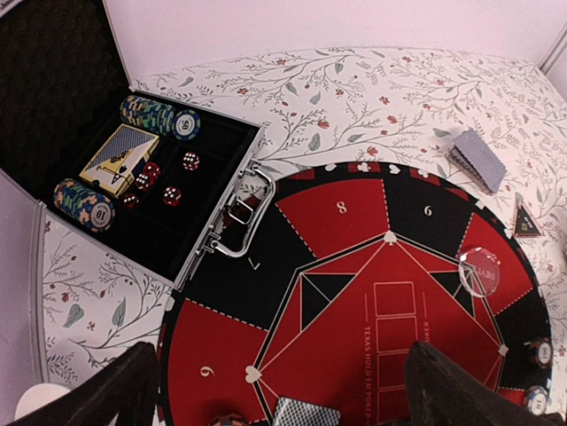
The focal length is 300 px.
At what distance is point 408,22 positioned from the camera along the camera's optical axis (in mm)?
444

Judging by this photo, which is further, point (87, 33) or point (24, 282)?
point (24, 282)

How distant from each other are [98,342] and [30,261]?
0.496 feet

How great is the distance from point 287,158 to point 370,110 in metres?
0.153

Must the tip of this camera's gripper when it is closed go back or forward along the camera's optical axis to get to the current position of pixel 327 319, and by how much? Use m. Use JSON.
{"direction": "forward", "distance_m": 0.186}

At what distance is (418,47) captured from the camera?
1.646 ft

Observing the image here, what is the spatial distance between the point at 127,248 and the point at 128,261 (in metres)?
0.020

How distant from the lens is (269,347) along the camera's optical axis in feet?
0.870

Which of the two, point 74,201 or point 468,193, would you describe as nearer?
point 74,201

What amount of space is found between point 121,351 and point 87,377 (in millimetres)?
54

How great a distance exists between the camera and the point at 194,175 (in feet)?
1.093

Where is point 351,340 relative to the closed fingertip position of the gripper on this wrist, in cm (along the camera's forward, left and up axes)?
(17.7, -6.8, -7.5)

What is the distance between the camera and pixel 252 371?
0.254 meters

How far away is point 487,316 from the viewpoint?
0.922 ft

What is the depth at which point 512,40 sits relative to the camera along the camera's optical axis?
496 mm

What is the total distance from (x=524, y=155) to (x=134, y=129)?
0.605m

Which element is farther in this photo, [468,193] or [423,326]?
[468,193]

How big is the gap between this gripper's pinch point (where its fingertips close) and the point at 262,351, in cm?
18.8

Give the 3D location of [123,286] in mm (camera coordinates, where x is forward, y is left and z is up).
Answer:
(283, 166, -81)

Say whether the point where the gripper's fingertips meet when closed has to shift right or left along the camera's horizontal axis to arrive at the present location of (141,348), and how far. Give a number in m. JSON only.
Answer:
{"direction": "left", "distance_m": 0.046}

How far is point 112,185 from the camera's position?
300 mm

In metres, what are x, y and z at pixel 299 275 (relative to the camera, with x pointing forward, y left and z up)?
(0.297, -0.018, -0.066)

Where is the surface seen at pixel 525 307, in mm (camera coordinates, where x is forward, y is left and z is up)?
(284, -312, -125)

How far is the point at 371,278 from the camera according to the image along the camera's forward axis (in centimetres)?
29.9

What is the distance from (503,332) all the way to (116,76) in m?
0.581
